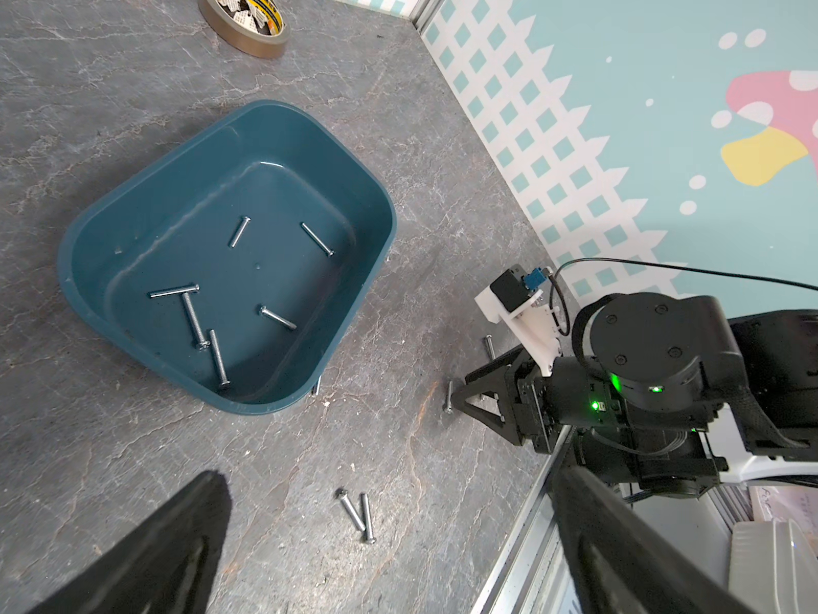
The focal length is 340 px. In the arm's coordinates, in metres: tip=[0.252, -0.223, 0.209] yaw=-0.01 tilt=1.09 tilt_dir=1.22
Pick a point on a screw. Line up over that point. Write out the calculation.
Screw: at (343, 493)
Where the gripper would land: (235, 501)
Error right in the picture ≈ 0.081 m
Error up in the picture ≈ 0.006 m
Picture right, in the arm's axes = (cos(yaw), sin(yaw)) = (cos(-0.01), sin(-0.01)) = (1.000, -0.010)
Picture up, in the arm's axes = (-sin(yaw), cos(yaw)) = (0.010, 1.000)
Move = error right * picture right + error up * picture up = 0.081 * (1.000, -0.010) + 0.006 * (0.010, 1.000) = (0.081, 0.005) m
Target = tip + move = (0.252, -0.223) + (0.081, 0.005) = (0.333, -0.218) m
Distance to move = sqrt(0.081^2 + 0.005^2) = 0.081 m
Lined up before moving (within 0.02 m)? 0.081 >= 0.02, so no
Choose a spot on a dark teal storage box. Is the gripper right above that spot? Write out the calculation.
Dark teal storage box: at (268, 167)
Where the gripper would land: (235, 501)
Error right in the picture ≈ -0.031 m, ignoring height (the point only appears right of the landing spot because of the viewpoint)
Error up in the picture ≈ 0.277 m
Picture right, in the arm's axes = (cos(yaw), sin(yaw)) = (cos(-0.01), sin(-0.01)) = (1.000, -0.010)
Picture up, in the arm's axes = (-sin(yaw), cos(yaw)) = (0.010, 1.000)
Move = error right * picture right + error up * picture up = -0.031 * (1.000, -0.010) + 0.277 * (0.010, 1.000) = (-0.028, 0.277) m
Target = tip + move = (0.252, -0.223) + (-0.028, 0.277) = (0.224, 0.054) m
Distance to move = sqrt((-0.028)^2 + 0.277^2) = 0.278 m
Lined up (within 0.02 m)? 0.278 >= 0.02, so no
